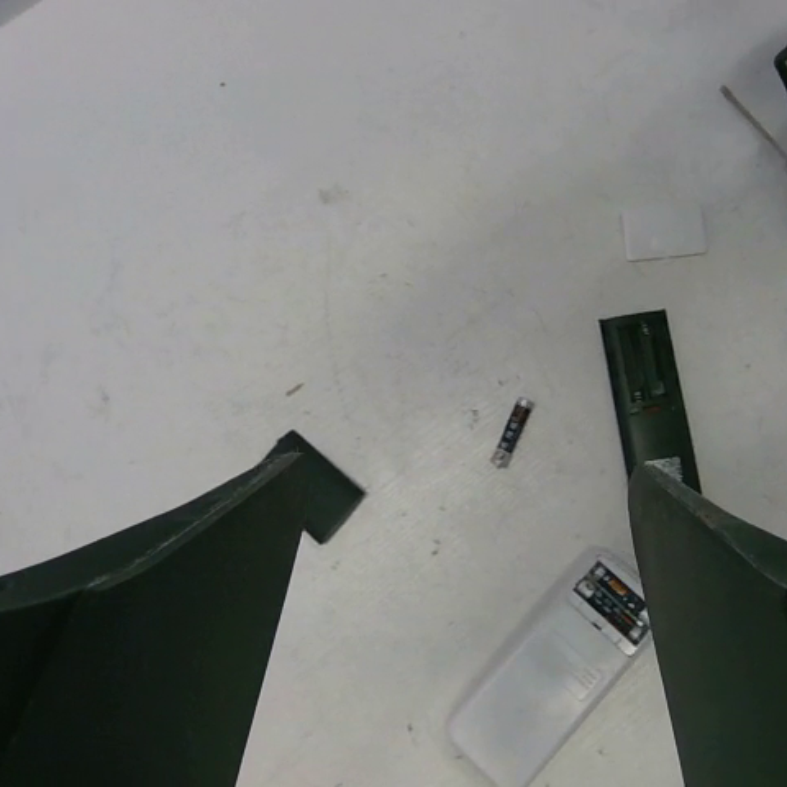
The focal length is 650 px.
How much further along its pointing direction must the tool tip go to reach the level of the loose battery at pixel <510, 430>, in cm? 14.4 centimeters forward.
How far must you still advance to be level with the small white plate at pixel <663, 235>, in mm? Approx. 248 millimeters.
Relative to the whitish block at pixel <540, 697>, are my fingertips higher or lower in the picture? In the picture, the fingertips appear higher than the whitish block at pixel <540, 697>.
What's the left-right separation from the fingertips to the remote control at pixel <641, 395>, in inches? About 3.6 inches to the right.
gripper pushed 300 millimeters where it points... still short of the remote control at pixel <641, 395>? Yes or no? no
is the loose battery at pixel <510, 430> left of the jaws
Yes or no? no
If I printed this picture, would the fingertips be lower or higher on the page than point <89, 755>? In the picture, the fingertips appear higher than point <89, 755>.
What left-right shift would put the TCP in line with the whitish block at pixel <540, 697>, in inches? It comes to 1.4 inches to the right.
